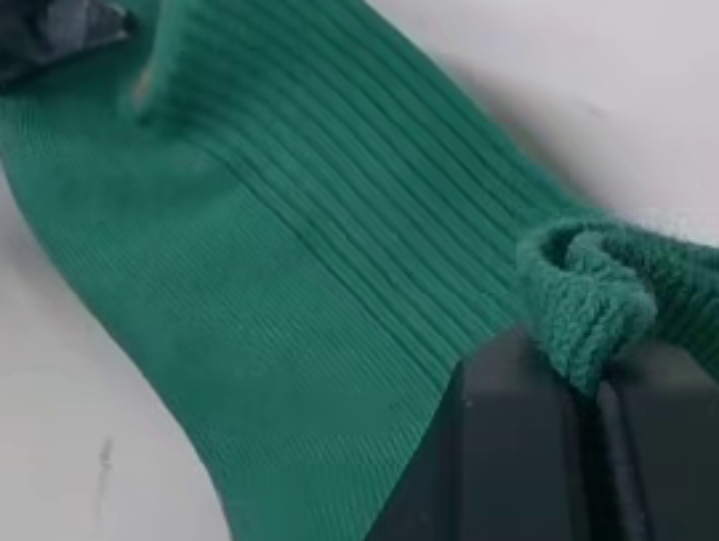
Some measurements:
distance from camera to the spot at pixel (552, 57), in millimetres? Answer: 218 mm
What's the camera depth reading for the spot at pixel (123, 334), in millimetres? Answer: 208 mm
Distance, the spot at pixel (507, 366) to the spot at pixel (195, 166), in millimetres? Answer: 138 mm
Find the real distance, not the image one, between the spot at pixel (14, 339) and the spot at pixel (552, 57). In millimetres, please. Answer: 168 mm
